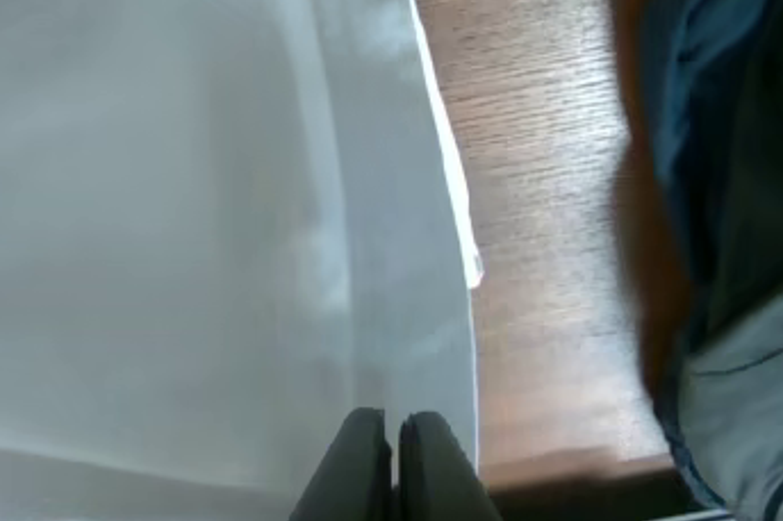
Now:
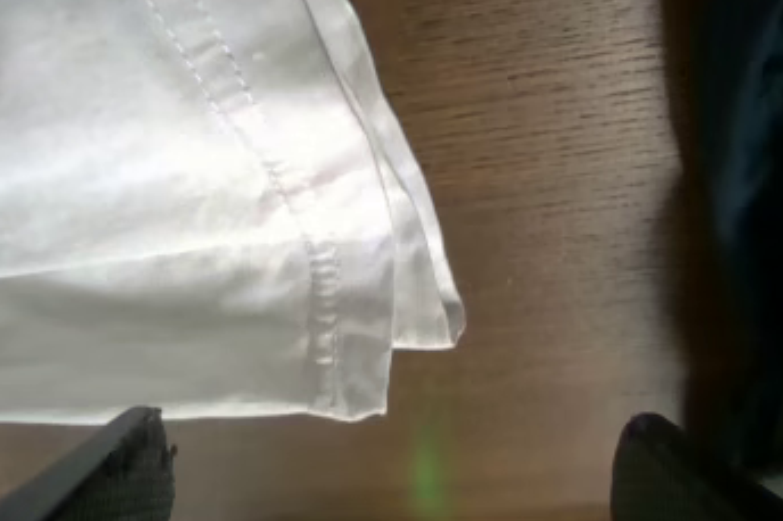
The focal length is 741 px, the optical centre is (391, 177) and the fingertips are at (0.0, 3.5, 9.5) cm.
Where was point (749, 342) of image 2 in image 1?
[685, 267]
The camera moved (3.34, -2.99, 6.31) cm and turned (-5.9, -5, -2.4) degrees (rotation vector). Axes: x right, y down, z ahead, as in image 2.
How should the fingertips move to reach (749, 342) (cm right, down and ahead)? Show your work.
In image 1: (685, 267)
Lens distortion: small
Corrected for the turn = (685, 267) rotated by (5.9, 5, 2.4) degrees = (757, 206)
Disparity in y = 206 - 342 = -136 px
Pixels from centre = 206 - 177 = 29 px
Depth = (focal length * move down - pixels from centre * move ahead) / disparity = (741 * (-2.99) - 29 * 6.31) / (-136) = (-2215.59 - 182.99) / (-136) = -2398.58 / (-136) = 17.6 cm
Right of the camera = (x - centre x) * depth / focal length = (749 - 391) * 17.6 / 741 = 8.5 cm
Down from the camera = (y - centre y) * depth / focal length = (342 - 177) * 17.6 / 741 = 3.9 cm
From the fingertips = (right, down, depth) - fingertips = (8.5, 3.9, 17.6) - (0.0, 3.5, 9.5) = (8.5, 0.4, 8.1) cm
Would closing now pinch that exact spot? no
